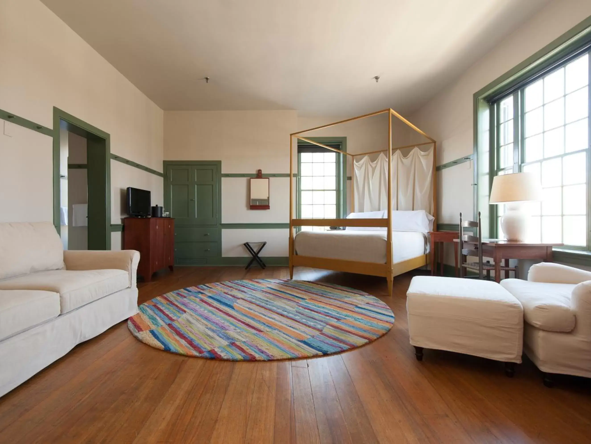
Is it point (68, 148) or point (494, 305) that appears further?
point (68, 148)

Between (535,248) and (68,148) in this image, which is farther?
(68,148)

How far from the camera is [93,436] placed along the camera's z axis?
42.7 inches

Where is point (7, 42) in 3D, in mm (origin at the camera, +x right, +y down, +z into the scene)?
(-2547, -1582, 2240)

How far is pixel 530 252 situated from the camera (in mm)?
2735

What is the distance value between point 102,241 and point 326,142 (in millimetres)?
4492

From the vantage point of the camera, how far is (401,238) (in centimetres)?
355

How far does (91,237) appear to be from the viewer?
3.55 metres

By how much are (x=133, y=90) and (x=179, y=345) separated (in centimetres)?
424

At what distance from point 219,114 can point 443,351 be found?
5.24m

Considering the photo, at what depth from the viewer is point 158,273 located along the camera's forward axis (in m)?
4.51

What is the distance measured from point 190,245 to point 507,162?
524cm

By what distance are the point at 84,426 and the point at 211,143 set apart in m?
4.94

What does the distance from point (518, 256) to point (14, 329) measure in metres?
3.88

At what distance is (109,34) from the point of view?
3.06 meters

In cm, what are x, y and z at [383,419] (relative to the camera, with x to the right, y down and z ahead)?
(39, 89, 125)

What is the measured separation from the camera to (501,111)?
3766 mm

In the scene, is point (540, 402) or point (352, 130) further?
point (352, 130)

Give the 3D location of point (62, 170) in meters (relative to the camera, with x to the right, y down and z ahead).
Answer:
(-4.47, -0.99, 4.92)

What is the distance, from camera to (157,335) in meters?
2.07

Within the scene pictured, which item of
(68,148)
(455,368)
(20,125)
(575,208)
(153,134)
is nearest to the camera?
(455,368)

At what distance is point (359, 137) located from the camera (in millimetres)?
5891

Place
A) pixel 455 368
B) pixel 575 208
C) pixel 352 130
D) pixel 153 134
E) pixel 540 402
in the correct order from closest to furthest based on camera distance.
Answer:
pixel 540 402, pixel 455 368, pixel 575 208, pixel 153 134, pixel 352 130
